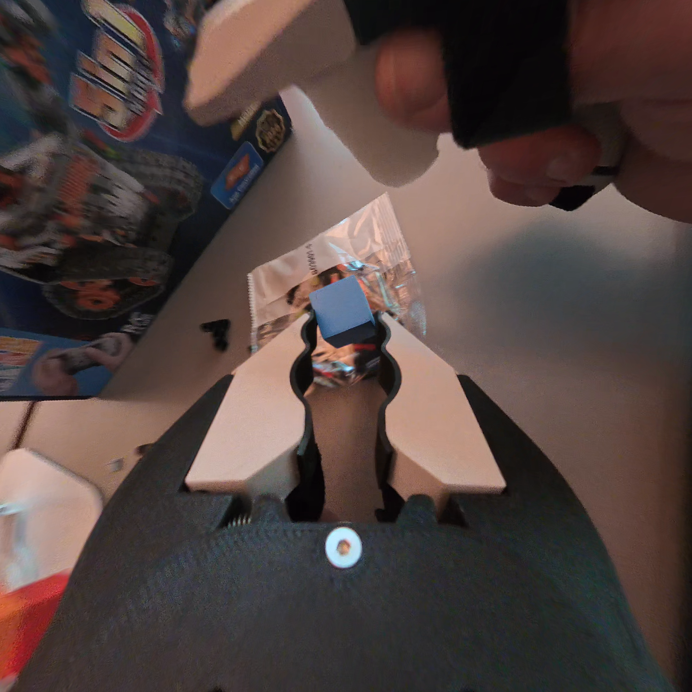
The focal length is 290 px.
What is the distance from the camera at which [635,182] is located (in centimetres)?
10.6

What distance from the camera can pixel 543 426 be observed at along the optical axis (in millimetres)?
152

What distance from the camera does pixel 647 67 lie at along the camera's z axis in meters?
0.057

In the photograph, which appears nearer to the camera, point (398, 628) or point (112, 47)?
point (398, 628)

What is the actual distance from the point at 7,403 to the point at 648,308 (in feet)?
1.881

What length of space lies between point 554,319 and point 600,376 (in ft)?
0.118

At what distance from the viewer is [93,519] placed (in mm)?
241

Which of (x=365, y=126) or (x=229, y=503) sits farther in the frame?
(x=365, y=126)

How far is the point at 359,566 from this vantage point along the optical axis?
0.047m

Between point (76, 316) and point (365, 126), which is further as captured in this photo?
point (76, 316)

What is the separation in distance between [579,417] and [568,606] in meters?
0.134

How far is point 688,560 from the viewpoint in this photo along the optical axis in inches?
4.83

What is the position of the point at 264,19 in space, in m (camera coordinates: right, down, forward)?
(-0.018, -0.073, 0.065)

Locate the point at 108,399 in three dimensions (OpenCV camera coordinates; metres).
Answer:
(-0.222, 0.050, 0.272)

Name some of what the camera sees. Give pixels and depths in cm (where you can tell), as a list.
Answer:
- grey counter [543,337]: 16.1 cm
- small blue foam cube [342,314]: 13.7 cm
- clear plastic parts bag [389,254]

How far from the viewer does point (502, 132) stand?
6.7cm

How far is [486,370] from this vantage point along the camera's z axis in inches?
6.57

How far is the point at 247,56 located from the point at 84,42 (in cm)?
15.3
